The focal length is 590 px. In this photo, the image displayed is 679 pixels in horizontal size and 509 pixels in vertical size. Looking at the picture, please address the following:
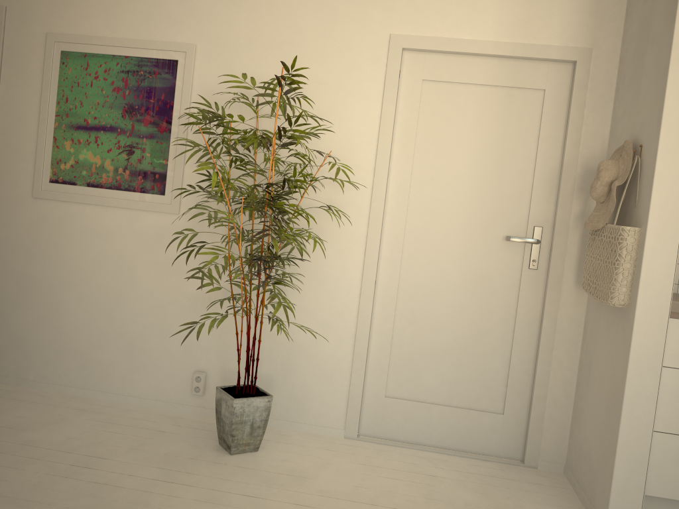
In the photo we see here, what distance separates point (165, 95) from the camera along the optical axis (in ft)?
9.96

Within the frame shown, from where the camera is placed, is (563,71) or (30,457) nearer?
(30,457)

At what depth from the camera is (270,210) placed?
8.53 feet

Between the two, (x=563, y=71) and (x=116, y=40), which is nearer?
(x=563, y=71)

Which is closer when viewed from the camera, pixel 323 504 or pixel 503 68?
pixel 323 504

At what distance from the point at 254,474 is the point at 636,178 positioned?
1973 millimetres

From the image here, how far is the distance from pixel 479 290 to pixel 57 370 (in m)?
2.28

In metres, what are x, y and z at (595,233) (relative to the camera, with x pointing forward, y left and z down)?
(2.56, -1.11, -0.07)

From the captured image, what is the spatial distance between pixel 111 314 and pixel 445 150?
6.38ft

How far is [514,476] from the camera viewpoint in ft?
9.00

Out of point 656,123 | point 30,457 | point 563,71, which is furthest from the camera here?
point 563,71

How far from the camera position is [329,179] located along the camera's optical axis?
8.75ft

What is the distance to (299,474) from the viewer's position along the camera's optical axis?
250 centimetres

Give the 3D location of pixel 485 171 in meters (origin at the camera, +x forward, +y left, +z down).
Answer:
(2.89, -0.72, -0.39)

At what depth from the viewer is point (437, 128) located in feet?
9.56

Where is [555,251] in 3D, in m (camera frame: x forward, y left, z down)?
(2.82, -1.03, 0.01)

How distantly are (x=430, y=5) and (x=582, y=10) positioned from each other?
711mm

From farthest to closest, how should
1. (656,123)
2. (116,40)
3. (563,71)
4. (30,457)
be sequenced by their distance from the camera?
(116,40) > (563,71) > (30,457) > (656,123)

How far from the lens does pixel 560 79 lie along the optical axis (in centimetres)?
283

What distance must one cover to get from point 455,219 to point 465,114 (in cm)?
51

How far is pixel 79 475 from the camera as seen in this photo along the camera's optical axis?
2.27 meters

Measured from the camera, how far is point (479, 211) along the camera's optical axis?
9.52ft

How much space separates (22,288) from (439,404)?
2305mm
